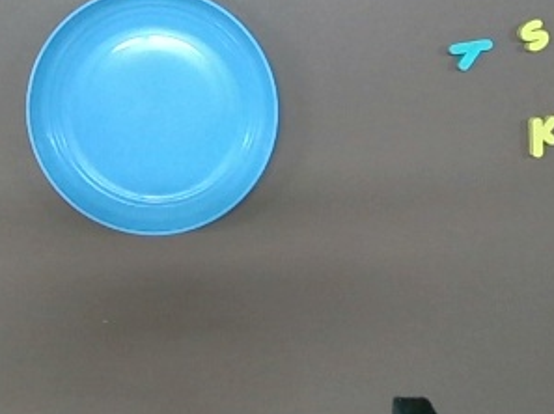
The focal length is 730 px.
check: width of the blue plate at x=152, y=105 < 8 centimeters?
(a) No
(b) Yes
a
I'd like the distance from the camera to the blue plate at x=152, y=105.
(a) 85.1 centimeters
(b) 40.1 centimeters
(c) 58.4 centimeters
c
